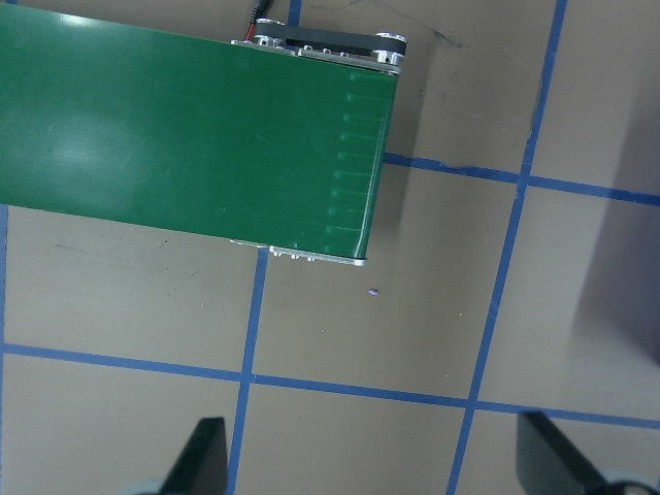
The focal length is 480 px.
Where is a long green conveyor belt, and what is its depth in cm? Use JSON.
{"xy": [131, 124], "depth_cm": 36.7}
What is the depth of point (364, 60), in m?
0.365
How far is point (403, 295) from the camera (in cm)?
47.9
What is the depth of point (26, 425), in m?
0.485
